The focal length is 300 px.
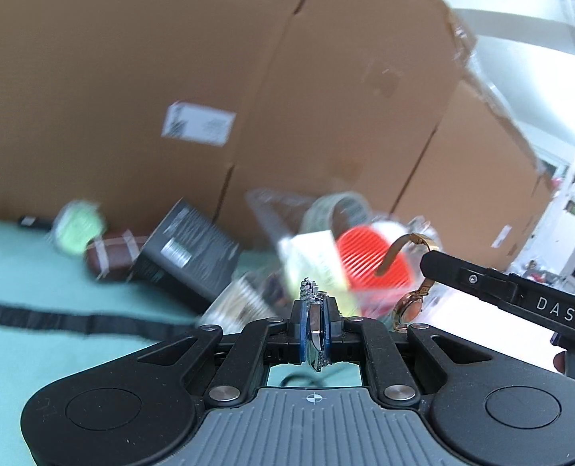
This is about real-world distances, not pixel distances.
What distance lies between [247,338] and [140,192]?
13.14 inches

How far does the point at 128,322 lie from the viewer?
26.6 cm

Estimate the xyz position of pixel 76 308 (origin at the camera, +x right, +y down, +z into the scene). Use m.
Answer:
(-0.222, 0.077, 0.246)

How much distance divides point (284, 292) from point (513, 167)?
78.7cm

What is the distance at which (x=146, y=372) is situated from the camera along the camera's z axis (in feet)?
0.215

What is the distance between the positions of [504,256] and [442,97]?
0.885 meters

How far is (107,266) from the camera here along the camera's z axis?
0.942ft

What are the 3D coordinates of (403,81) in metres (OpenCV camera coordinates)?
(0.182, -0.245, 0.408)

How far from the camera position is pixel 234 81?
0.325m

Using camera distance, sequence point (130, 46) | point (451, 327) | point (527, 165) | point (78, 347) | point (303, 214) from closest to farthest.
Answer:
point (78, 347) < point (130, 46) < point (303, 214) < point (451, 327) < point (527, 165)

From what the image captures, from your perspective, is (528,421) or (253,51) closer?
(528,421)

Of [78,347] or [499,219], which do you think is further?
[499,219]

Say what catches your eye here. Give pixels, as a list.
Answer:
- green table cover (41,268)

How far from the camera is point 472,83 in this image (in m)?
0.469

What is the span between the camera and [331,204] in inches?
16.39

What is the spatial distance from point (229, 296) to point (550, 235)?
195.4cm

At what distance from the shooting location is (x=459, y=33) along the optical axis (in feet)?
1.238

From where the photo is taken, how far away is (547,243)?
1315 millimetres
